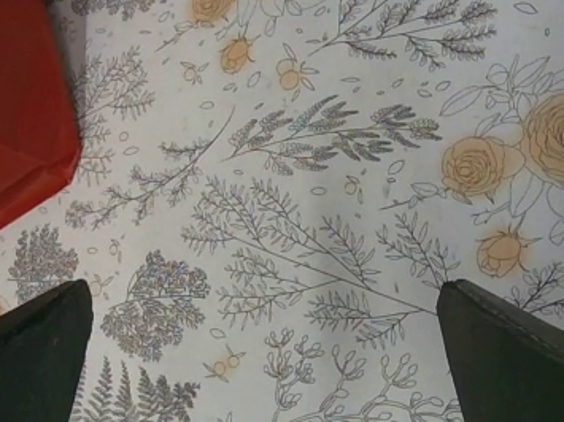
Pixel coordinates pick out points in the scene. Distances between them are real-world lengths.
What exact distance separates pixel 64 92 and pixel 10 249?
0.109 metres

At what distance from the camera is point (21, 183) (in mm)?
370

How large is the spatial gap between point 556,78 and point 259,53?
14.7 cm

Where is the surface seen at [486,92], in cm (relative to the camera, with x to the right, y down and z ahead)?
(9.0, -5.2, 27.5)

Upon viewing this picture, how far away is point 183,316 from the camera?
0.329 m

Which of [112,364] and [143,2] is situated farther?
[143,2]

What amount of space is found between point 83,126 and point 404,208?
210 millimetres

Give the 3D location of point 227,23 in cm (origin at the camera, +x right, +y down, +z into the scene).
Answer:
(-3.0, -10.4, 34.4)

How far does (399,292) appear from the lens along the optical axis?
11.00 inches

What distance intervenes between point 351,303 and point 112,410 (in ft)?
0.504

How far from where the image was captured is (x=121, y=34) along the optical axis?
0.380 m

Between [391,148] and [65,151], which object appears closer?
[391,148]

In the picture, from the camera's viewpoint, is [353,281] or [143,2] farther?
[143,2]

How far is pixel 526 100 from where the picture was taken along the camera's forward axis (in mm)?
267

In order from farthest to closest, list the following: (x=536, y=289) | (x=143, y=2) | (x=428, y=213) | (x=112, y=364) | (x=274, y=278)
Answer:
(x=143, y=2) → (x=112, y=364) → (x=274, y=278) → (x=428, y=213) → (x=536, y=289)

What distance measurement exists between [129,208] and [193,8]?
0.121 m

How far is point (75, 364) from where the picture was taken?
0.442 feet

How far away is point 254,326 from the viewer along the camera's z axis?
1.014 ft

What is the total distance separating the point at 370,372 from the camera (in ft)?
0.918

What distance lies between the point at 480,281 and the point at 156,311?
6.72 inches

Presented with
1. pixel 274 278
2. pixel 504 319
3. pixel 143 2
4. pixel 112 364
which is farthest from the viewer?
pixel 143 2

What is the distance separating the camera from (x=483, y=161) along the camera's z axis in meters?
0.271

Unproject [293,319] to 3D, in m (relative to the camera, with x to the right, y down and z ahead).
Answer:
(0.005, 0.053, 0.301)
